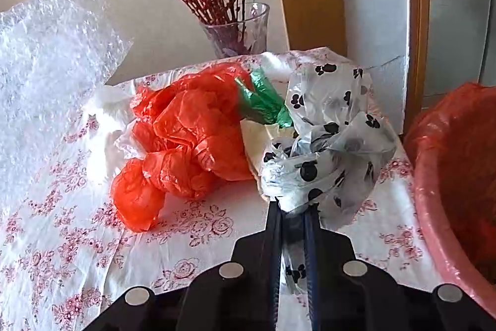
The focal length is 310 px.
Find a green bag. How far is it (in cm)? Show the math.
Location: (264, 101)
Opposite edges: (239, 111), (279, 94)
Apparent span = √((279 - 239)² + (111 - 94)²) = 43 px
Actual span ≈ 4.1 cm
Distance = focal length · actual span / apparent span = 310 · 4.1 / 43 = 29.6 cm
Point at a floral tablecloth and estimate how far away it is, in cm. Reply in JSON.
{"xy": [46, 258], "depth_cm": 20.2}
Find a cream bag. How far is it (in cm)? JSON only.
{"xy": [257, 141], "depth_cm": 24.7}
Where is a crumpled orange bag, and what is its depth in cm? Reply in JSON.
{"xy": [185, 139], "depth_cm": 24.2}
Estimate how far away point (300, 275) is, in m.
0.115
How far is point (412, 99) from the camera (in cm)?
97.3
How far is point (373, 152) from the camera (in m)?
0.122
